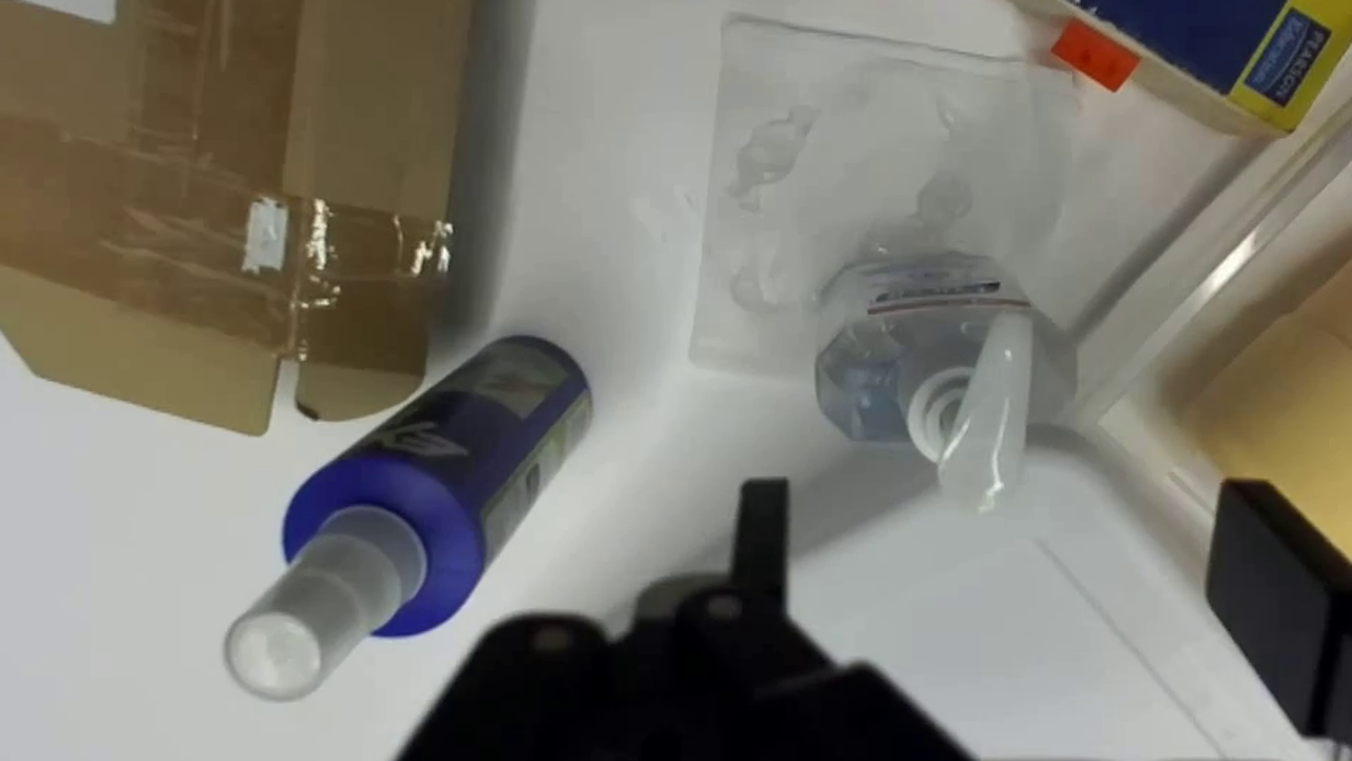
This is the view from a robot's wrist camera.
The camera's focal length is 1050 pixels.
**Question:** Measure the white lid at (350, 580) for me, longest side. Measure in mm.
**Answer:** 51

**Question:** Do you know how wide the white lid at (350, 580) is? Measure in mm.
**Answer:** 22

